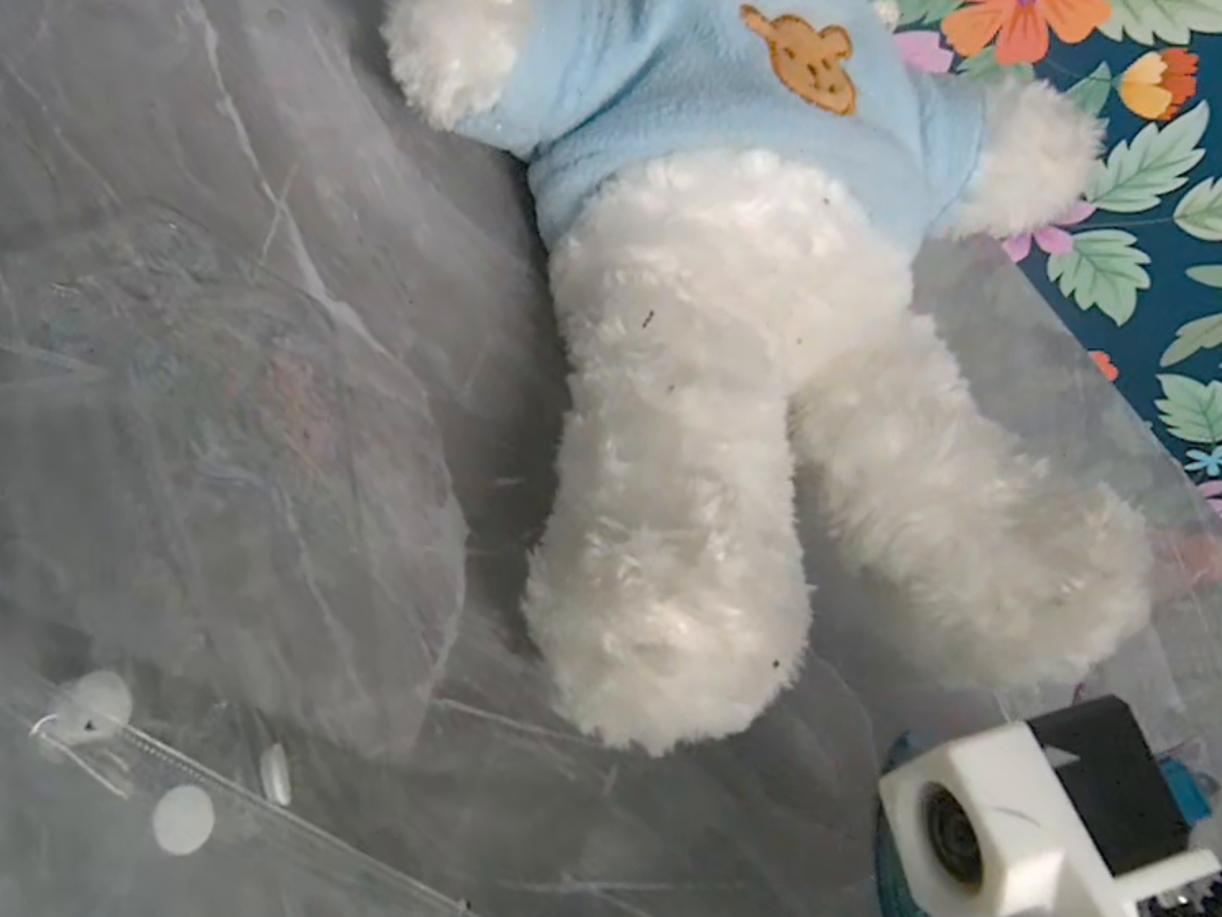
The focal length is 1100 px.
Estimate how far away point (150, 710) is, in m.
0.233
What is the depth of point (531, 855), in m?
0.292
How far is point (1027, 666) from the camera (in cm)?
30.4
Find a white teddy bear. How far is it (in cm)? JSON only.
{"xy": [749, 165], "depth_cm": 28.7}
